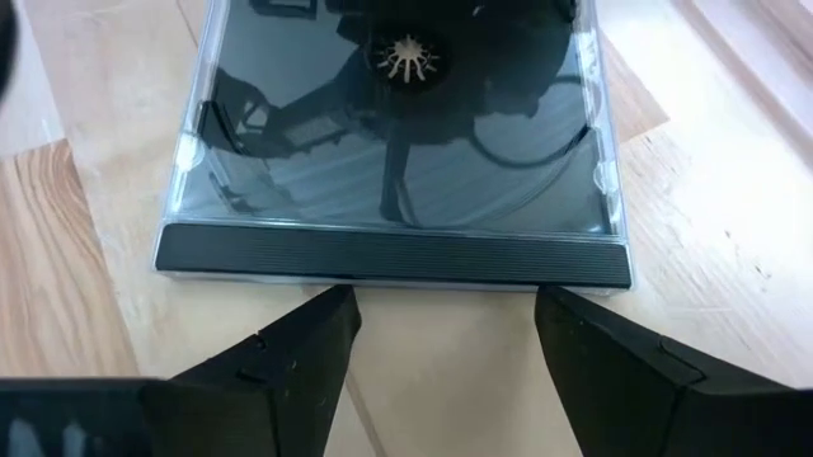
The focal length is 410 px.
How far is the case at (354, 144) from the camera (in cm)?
11.9
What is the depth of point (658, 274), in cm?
11.8
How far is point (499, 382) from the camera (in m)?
0.110
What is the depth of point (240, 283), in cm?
11.6
